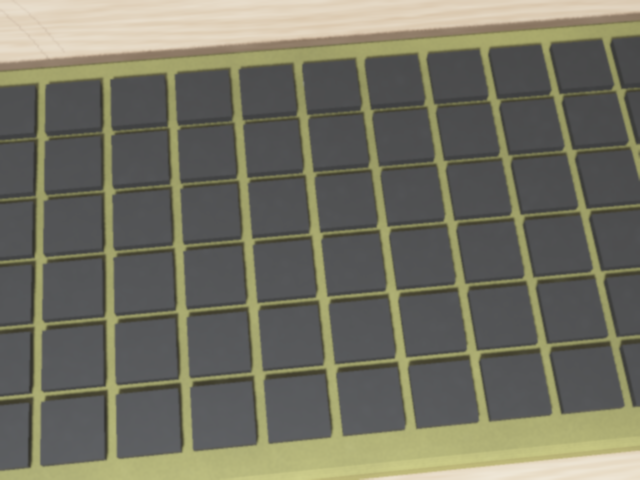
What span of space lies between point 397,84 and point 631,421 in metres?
0.115

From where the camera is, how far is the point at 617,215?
0.258 meters

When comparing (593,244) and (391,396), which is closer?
(391,396)

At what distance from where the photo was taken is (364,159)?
0.864 ft

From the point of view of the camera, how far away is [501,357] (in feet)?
0.792

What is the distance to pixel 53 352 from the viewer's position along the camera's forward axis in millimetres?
240

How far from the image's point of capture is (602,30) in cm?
28.5

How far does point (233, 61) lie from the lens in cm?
27.9

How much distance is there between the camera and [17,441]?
0.231m

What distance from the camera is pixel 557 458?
0.245 m

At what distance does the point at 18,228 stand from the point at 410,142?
0.370 ft

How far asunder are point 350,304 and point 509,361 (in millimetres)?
44

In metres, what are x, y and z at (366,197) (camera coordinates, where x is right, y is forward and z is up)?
(0.013, 0.259, 0.012)

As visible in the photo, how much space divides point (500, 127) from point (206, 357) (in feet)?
0.358

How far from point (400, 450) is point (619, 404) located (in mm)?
58

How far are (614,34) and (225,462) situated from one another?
174 millimetres

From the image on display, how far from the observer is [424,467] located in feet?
0.771

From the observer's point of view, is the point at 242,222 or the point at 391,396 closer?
the point at 391,396

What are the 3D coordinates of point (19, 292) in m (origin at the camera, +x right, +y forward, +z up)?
(-0.080, 0.247, -0.014)

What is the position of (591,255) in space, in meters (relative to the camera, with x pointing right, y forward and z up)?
(0.075, 0.256, -0.004)
